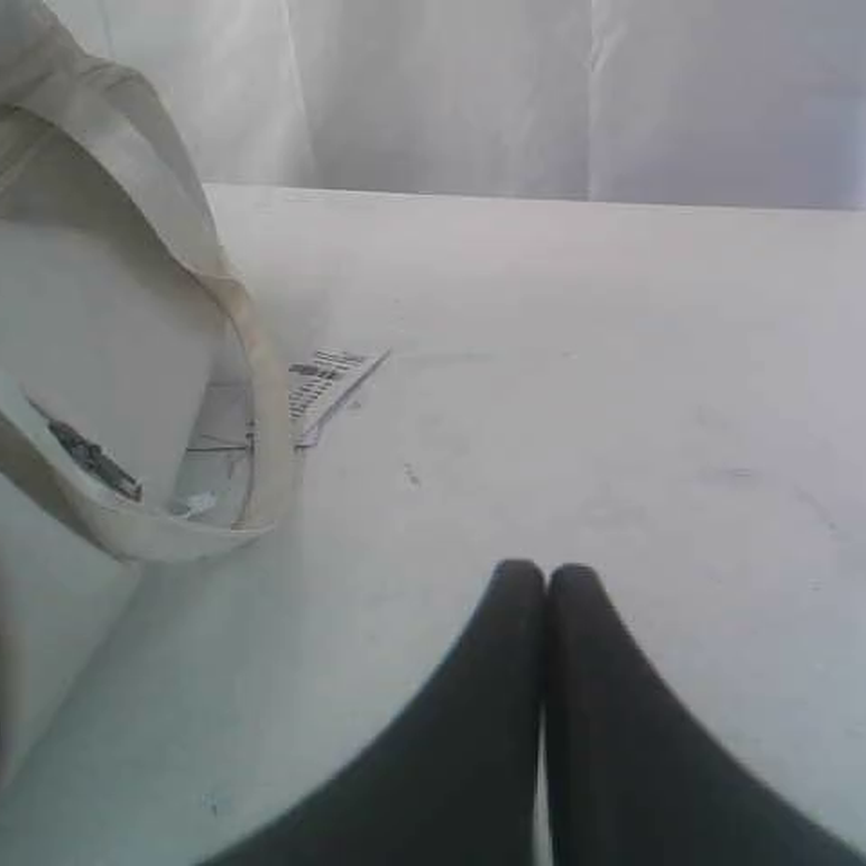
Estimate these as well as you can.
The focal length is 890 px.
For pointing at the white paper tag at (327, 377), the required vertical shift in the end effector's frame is down.
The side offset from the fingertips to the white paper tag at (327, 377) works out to 11.5cm to the left.
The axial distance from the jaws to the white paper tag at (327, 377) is 36.1cm.
